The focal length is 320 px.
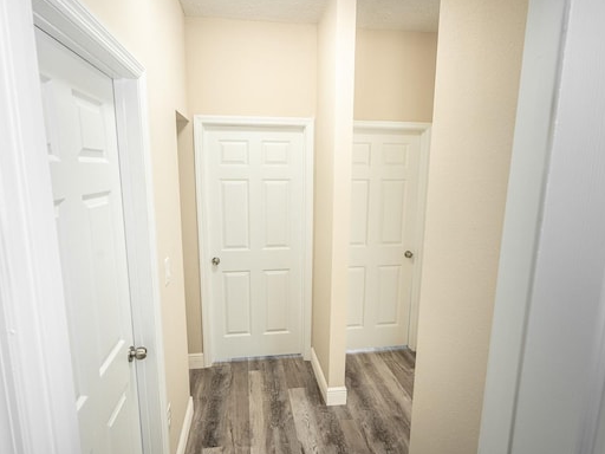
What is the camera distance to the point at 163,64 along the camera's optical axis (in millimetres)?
1614

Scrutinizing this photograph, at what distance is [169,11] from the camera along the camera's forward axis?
178 centimetres

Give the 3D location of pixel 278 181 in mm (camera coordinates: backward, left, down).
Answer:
(-2594, 199, -371)

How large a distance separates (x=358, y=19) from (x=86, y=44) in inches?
80.8

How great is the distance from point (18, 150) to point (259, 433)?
210 cm

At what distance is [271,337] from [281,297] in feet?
1.24

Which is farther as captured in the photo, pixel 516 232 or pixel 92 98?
pixel 92 98

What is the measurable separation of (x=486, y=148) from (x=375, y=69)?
77.2 inches

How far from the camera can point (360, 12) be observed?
222 centimetres

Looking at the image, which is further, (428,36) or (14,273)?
(428,36)

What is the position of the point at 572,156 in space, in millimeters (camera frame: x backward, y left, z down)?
(-496, -416, -108)

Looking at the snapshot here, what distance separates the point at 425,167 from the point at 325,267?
1295 millimetres

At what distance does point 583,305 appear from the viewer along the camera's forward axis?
48 centimetres

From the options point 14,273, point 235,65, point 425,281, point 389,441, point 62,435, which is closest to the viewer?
point 14,273

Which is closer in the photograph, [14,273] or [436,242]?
[14,273]

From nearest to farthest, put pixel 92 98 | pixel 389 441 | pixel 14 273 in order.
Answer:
1. pixel 14 273
2. pixel 92 98
3. pixel 389 441

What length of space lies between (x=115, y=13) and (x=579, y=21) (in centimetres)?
117

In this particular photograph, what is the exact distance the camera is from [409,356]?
292cm

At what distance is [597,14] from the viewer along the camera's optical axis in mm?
461

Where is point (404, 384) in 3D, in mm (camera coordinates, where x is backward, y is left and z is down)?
(-2516, -806, 1246)

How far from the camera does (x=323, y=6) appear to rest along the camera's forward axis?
2150mm

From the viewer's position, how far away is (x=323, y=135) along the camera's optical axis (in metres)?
2.28

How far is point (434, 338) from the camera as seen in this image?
1.13 metres
